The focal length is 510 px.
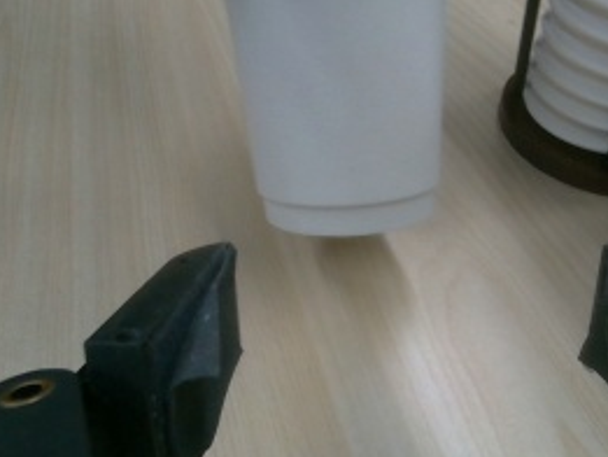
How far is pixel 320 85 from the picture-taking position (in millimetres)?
145

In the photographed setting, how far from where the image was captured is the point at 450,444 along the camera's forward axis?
0.509 feet

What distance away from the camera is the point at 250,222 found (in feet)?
0.732

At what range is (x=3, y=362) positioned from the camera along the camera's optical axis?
18.7 cm

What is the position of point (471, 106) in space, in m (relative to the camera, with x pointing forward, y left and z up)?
(0.274, -0.094, 0.068)

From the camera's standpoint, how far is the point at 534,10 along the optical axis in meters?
0.224

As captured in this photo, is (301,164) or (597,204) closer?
(301,164)

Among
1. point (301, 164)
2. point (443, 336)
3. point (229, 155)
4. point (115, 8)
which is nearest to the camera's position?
point (301, 164)

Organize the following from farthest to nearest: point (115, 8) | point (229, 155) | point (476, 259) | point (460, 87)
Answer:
point (115, 8) → point (460, 87) → point (229, 155) → point (476, 259)

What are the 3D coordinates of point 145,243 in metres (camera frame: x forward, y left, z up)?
(0.219, 0.064, -0.006)

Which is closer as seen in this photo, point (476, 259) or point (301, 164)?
point (301, 164)

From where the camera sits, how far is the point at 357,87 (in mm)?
145

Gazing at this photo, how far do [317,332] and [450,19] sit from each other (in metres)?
0.257

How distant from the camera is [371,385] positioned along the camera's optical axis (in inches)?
6.70

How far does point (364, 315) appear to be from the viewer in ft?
0.620

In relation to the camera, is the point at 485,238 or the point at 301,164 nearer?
the point at 301,164

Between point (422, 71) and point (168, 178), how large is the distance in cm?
13.9

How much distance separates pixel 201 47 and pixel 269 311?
198 mm

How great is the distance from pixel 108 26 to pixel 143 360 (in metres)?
0.338

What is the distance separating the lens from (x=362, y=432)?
160 millimetres

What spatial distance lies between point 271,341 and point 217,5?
10.39 inches

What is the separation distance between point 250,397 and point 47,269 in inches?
4.02

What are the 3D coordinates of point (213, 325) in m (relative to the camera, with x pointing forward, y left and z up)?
(0.073, 0.012, -0.014)
